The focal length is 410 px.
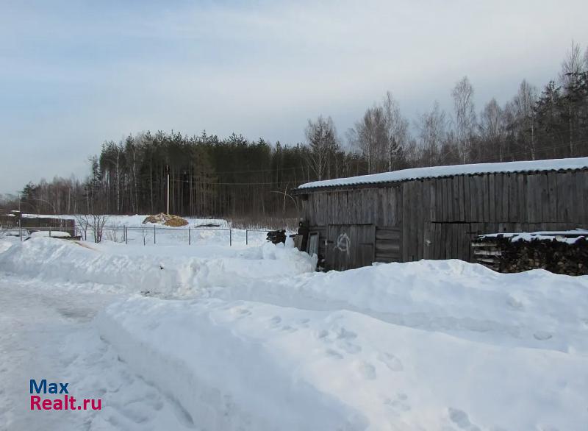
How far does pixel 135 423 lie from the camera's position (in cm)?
406

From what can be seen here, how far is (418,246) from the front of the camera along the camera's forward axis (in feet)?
44.8

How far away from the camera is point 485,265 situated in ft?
36.6

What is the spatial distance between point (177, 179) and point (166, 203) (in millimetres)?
3733

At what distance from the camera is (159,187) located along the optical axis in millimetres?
60281

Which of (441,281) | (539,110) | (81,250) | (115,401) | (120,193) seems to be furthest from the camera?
(120,193)

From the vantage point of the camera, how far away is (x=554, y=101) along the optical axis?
1377 inches

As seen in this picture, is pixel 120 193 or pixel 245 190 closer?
pixel 245 190

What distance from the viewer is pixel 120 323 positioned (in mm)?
6730

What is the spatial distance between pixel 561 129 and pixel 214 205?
39815mm

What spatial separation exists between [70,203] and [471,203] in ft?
273

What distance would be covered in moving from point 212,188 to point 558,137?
130 feet

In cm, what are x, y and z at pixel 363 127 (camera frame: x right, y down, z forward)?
(713, -901, 4156)

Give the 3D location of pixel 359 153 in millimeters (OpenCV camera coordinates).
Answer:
(7197, -6795, 44312)

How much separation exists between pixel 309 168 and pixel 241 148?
12.4 metres

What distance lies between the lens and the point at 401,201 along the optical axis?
1432 centimetres

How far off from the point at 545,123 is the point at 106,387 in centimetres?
3858

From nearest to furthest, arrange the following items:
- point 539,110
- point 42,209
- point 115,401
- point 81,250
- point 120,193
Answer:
point 115,401
point 81,250
point 539,110
point 120,193
point 42,209

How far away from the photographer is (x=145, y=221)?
40906mm

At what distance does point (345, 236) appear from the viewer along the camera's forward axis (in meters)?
16.2

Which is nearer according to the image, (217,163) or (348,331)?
(348,331)

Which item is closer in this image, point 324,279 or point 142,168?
point 324,279

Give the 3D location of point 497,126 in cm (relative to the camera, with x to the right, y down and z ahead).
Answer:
(1996, -870, 3978)
